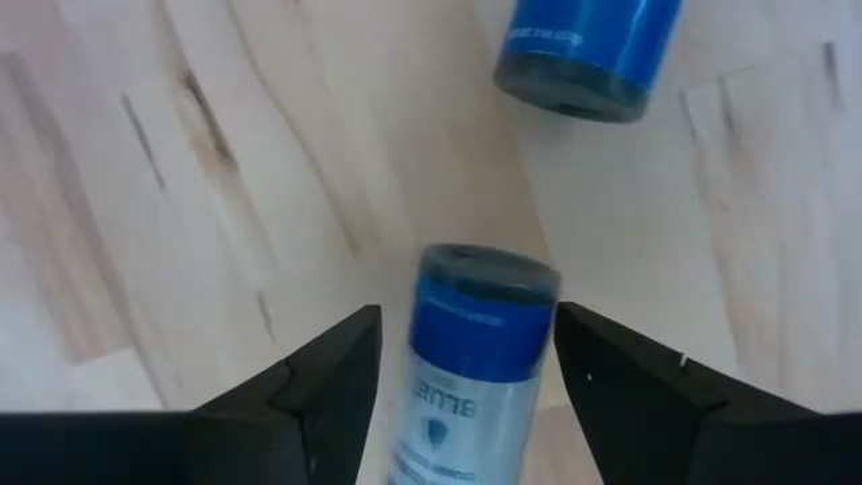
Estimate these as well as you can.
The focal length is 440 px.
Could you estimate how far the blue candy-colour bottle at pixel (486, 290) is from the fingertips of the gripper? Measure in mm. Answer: 25 millimeters
